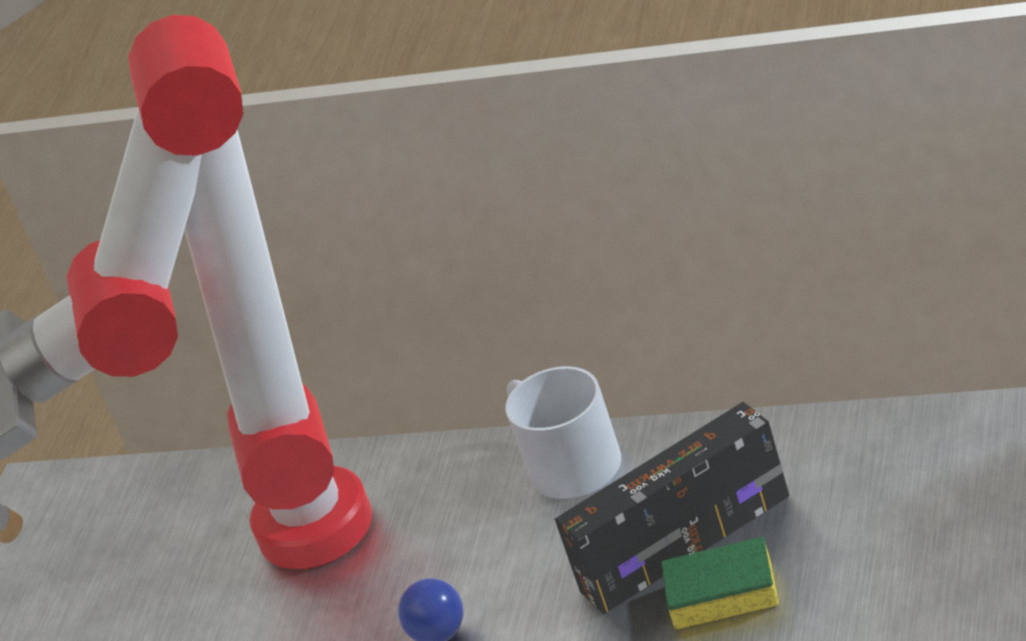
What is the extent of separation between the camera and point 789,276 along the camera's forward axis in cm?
274.6

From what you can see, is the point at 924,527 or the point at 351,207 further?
the point at 351,207

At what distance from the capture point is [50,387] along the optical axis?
237.0 centimetres

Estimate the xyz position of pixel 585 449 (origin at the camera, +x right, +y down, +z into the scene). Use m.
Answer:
(0.064, 0.114, 2.504)

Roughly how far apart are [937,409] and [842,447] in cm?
9.1

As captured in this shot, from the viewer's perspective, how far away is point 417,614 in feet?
7.854

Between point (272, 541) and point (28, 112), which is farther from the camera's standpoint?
point (28, 112)

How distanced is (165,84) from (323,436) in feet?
1.309

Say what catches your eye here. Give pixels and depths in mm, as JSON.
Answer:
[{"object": "mug", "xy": [563, 432], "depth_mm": 2486}, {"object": "sponge", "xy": [719, 582], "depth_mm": 2351}]

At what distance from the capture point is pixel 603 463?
99.38 inches

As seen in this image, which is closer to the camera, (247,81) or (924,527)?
(924,527)

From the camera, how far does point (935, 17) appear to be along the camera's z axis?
2539 mm

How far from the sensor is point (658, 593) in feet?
7.887

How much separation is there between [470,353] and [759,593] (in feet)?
2.084

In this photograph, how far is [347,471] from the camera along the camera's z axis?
2.591 meters

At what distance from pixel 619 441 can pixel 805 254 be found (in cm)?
29.4

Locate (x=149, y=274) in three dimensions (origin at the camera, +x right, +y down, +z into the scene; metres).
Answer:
(-0.300, -0.038, 2.325)

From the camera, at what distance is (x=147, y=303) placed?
231.1 cm
